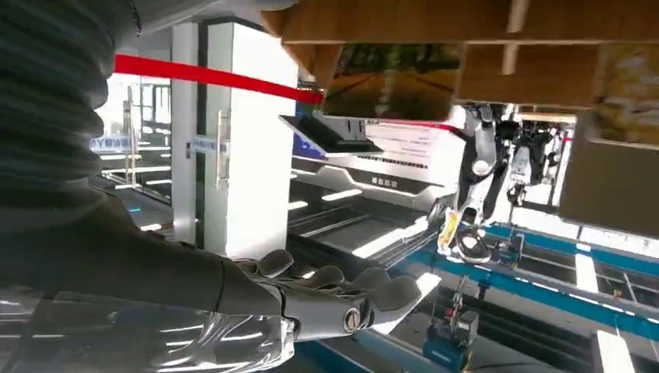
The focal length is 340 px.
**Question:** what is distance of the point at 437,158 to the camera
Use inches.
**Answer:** 289 inches

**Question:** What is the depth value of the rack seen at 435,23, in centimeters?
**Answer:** 13 centimeters

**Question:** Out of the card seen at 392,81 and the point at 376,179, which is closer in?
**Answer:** The card seen at 392,81

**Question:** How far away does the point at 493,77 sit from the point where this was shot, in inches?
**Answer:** 6 inches

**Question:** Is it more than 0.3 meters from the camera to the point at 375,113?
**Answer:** No

